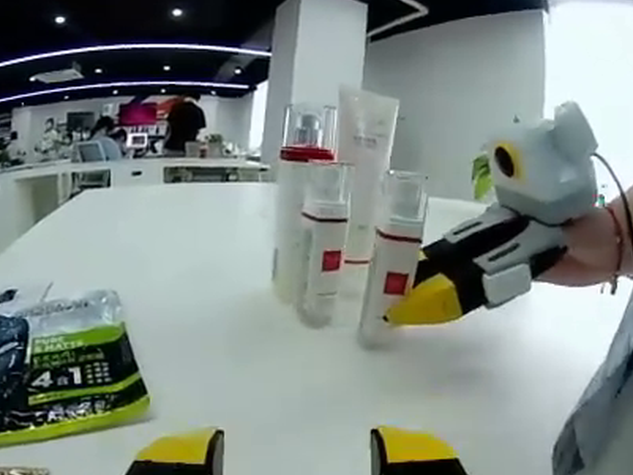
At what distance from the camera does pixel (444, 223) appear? Roughly 30.4 in from the viewpoint.
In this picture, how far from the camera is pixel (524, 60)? The camera is 80.8 in from pixel (524, 60).
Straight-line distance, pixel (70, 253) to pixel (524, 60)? I'd say 119.9 in.
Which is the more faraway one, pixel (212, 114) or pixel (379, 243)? pixel (212, 114)
